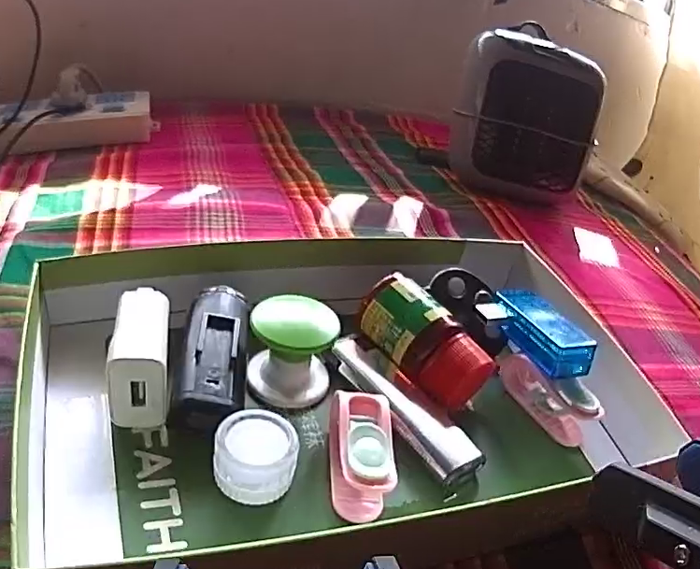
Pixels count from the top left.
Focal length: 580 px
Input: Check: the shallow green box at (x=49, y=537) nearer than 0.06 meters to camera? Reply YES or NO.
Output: NO
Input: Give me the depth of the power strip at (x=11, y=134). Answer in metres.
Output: About 0.391 meters.
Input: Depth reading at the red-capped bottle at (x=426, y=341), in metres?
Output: The red-capped bottle at (x=426, y=341) sits about 0.228 meters away.
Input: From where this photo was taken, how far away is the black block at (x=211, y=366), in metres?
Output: Roughly 0.199 meters.
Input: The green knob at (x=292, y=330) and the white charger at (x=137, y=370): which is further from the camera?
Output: I think the green knob.
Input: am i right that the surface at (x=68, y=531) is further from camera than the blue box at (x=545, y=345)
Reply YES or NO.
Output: NO
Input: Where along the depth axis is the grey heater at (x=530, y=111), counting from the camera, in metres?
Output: 0.427 meters or so.
